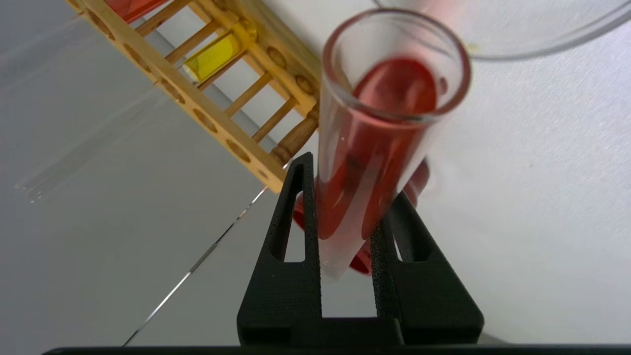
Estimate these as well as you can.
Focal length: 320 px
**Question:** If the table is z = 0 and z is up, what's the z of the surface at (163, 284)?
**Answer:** approx. 224 mm

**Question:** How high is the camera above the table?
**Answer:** approx. 133 mm

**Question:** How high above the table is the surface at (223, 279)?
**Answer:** approx. 178 mm

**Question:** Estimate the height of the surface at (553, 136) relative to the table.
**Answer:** approx. 0 mm

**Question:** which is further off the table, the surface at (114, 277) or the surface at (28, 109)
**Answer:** the surface at (114, 277)

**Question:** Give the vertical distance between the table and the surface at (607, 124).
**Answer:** approx. 0 mm

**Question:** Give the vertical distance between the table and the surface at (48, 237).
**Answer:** approx. 259 mm

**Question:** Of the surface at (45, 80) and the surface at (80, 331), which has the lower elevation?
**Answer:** the surface at (45, 80)

